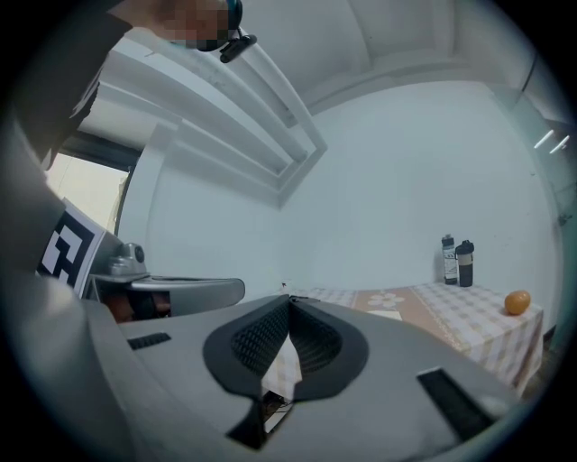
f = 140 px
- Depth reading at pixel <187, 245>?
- roughly 55.8 cm
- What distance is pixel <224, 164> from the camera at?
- roughly 81.5 cm
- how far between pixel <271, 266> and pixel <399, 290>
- roughly 86.5 cm
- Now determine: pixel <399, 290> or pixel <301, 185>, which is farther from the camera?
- pixel <301, 185>
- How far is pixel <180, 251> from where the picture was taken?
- roughly 52.9 cm
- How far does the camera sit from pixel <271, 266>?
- roughly 100.9 cm
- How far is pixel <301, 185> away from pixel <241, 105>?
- roughly 74.0 cm
